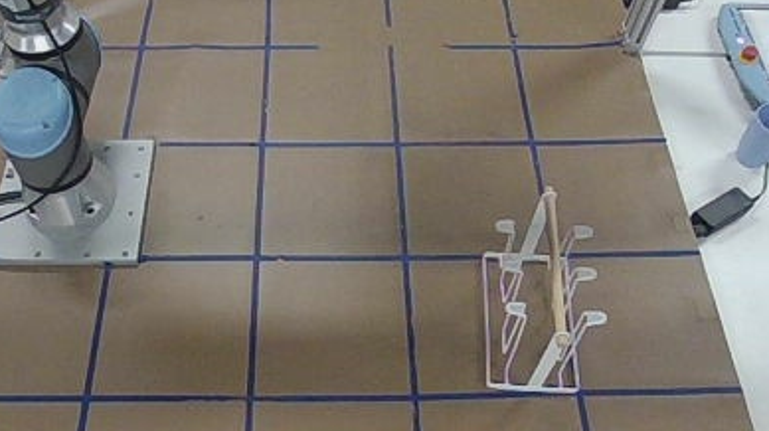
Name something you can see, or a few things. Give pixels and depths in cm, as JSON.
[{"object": "white cup rack", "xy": [534, 329], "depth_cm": 110.7}]
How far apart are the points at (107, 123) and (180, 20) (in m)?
0.290
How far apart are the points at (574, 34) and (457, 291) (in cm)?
64.6
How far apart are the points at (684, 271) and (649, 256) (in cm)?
5.8
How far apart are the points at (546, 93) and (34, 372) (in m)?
1.008
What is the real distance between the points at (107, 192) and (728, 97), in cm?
120.5
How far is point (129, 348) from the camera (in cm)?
110.3
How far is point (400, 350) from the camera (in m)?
1.097
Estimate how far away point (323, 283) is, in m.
1.155
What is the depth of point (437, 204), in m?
1.228
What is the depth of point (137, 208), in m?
1.217
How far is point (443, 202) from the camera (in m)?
1.231
